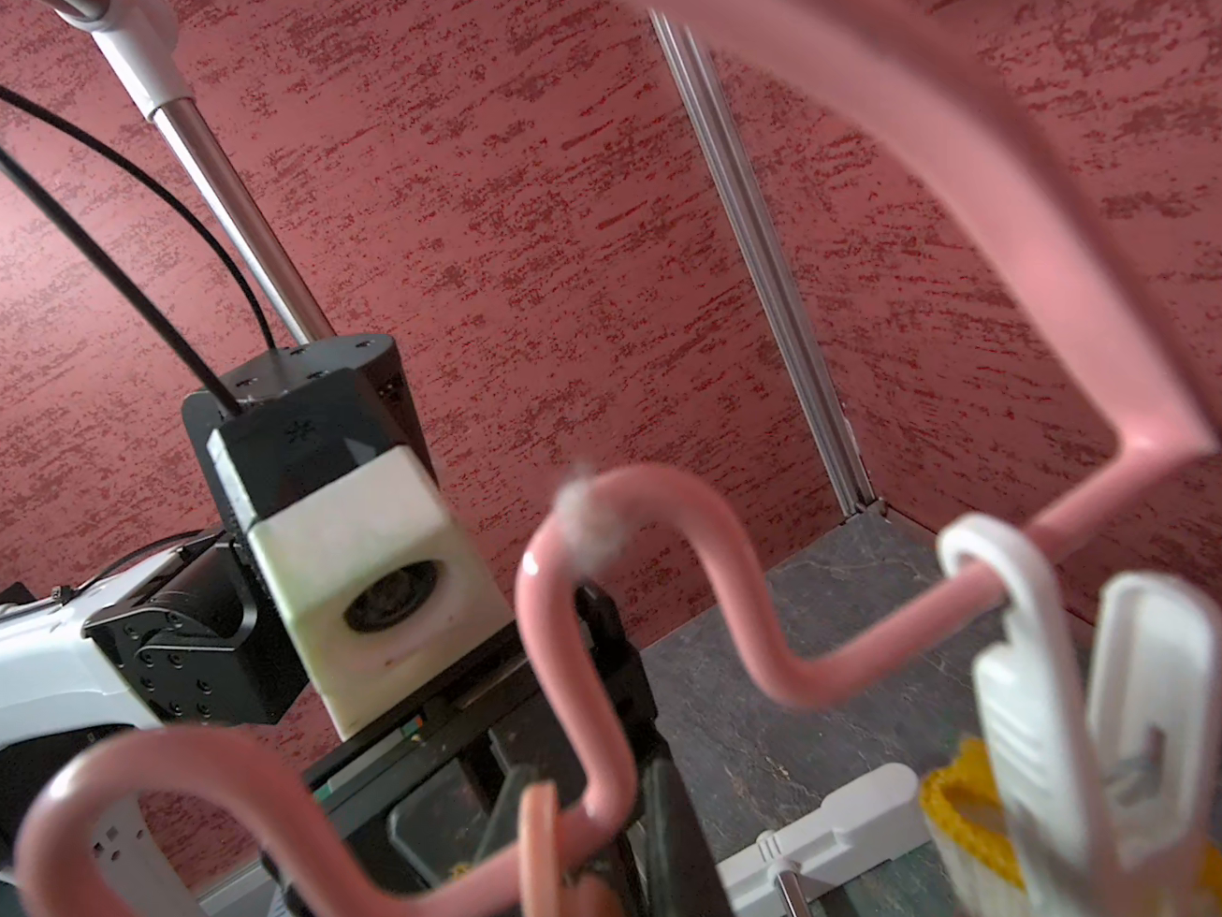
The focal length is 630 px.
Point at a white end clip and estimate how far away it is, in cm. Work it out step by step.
Location: (1086, 856)
Edge pixels: (992, 766), (1221, 710)
Apparent size = √((1221 − 992)² + (766 − 710)²) = 236 px
Real size ≈ 2.9 cm
Depth = focal length × real size ÷ apparent size = 630 × 2.9 ÷ 236 = 7.7 cm
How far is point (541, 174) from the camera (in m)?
0.694
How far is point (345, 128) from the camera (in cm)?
64.6
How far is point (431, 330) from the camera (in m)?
0.712
